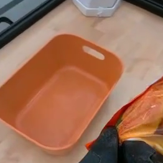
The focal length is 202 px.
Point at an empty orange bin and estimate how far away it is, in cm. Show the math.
Pixel: (58, 91)
Opposite edges: (23, 135), (88, 41)
Size in pixels = √((88 - 23)² + (135 - 41)²) = 114 px
True size ≈ 20.4 cm
Depth = focal length × true size / size in pixels = 202 × 20.4 / 114 = 36.1 cm
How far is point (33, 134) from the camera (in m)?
0.35
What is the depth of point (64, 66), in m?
0.42
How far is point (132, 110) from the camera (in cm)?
10.7
